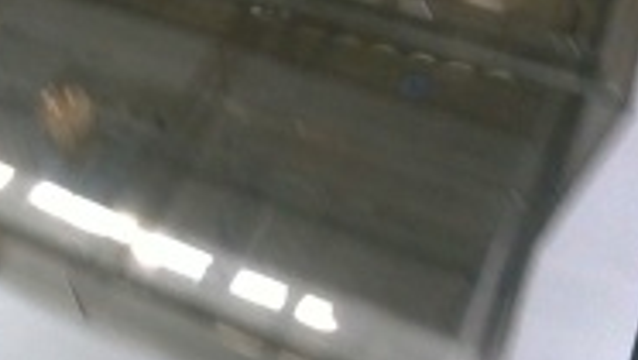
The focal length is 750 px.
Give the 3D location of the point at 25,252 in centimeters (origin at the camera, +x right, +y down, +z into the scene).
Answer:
(-5.3, 1.3, 12.9)

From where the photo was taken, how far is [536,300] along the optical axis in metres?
0.241

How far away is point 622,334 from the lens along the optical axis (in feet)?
0.777

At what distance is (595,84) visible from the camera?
0.479 ft

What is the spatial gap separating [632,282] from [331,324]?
0.095 m

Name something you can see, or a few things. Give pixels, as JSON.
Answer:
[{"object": "box", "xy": [228, 53]}]

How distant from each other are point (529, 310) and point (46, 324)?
5.84 inches

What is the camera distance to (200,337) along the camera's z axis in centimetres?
12.6

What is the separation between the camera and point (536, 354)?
0.230 m

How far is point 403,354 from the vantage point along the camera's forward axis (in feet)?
0.738

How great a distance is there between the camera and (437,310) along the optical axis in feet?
0.725

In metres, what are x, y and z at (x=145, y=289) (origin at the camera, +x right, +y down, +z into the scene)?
(-0.029, 0.019, 0.123)

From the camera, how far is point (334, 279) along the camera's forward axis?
0.229 m

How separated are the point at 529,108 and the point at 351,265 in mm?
86
